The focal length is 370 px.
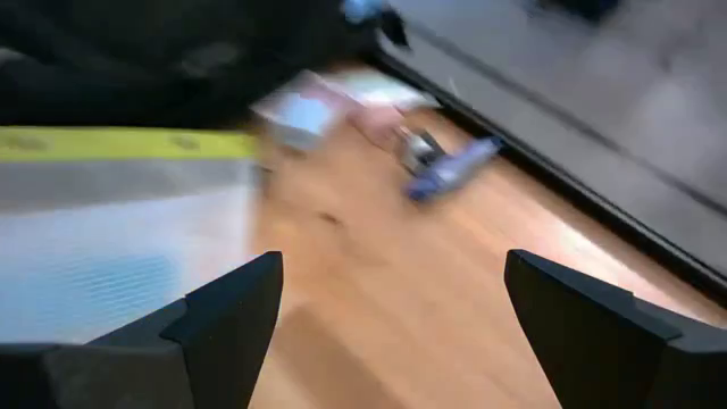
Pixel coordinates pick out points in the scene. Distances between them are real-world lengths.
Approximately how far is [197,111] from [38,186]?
0.13 meters

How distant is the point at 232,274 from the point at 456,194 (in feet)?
1.03

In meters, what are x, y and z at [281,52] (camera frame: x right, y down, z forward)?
(-0.084, -0.157, 0.376)

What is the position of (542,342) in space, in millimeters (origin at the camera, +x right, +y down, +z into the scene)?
(44, 33, 89)

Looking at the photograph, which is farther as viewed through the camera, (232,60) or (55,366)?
(232,60)

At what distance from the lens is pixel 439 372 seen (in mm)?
270

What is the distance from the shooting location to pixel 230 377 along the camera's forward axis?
0.240ft

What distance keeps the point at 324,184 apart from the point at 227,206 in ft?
0.29

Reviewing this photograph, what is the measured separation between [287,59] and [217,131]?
0.10 m

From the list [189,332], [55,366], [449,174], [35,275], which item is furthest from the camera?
[449,174]

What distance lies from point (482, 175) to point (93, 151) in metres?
0.36

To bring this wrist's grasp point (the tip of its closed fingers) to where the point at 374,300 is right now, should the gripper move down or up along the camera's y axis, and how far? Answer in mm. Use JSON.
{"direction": "down", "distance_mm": 57}

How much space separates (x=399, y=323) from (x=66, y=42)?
1.266ft

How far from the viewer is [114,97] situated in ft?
0.98

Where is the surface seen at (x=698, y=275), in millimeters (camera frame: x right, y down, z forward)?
(320, 67, 348)

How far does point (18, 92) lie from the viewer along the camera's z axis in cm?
26.7

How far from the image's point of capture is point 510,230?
358 millimetres

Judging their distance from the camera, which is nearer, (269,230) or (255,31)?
(269,230)

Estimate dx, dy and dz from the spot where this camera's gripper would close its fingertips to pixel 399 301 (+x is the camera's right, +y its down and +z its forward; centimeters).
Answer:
(1.8, 5.9, 18.7)

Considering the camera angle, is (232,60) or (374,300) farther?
(232,60)

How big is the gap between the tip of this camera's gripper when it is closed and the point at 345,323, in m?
0.19

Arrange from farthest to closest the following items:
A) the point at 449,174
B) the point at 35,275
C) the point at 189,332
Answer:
the point at 449,174 > the point at 35,275 > the point at 189,332

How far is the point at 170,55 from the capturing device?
14.17 inches

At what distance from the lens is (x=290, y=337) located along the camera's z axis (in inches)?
10.50

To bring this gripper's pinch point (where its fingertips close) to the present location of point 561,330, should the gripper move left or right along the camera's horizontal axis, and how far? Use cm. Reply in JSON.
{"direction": "right", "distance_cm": 3.4}

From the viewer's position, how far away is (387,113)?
389 mm

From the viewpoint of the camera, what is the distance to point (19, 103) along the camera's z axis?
0.27 meters
